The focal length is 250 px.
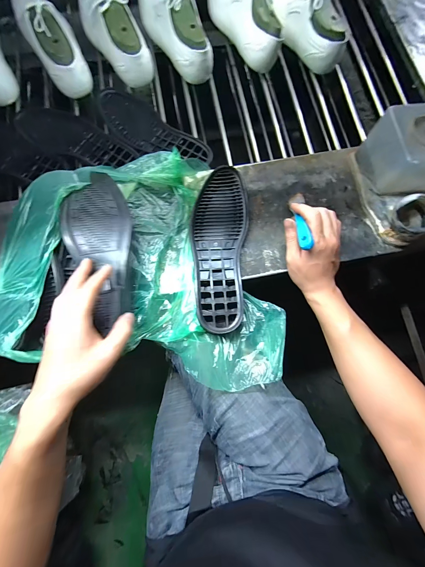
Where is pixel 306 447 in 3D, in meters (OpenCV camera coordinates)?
(0.153, 0.266, 0.403)

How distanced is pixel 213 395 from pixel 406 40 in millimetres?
907

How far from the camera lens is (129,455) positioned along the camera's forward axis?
39.27 inches

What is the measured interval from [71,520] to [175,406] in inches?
34.22

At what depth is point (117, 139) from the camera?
1.746ft

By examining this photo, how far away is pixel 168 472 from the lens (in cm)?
42.3

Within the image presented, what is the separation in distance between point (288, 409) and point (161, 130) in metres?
0.625

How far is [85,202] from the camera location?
39.7 centimetres

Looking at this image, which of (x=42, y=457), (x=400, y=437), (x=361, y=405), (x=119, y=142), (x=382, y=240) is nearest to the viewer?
(x=42, y=457)

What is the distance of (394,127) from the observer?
387mm

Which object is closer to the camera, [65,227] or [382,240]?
[65,227]

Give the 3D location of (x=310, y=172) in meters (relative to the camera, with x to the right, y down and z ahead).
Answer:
(0.197, -0.223, 0.498)

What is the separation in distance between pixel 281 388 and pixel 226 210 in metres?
0.345

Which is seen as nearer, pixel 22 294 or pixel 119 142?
pixel 22 294

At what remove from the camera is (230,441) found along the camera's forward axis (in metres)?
0.418

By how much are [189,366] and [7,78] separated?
737mm

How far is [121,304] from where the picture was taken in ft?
1.135

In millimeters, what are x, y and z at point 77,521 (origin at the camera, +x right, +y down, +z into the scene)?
(-498, 877, 912)

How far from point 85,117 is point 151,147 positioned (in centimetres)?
17.0

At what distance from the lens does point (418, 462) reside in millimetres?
296

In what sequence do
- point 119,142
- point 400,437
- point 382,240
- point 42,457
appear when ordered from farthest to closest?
point 119,142 → point 382,240 → point 400,437 → point 42,457

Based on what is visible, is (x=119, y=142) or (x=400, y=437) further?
(x=119, y=142)

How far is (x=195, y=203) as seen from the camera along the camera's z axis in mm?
464
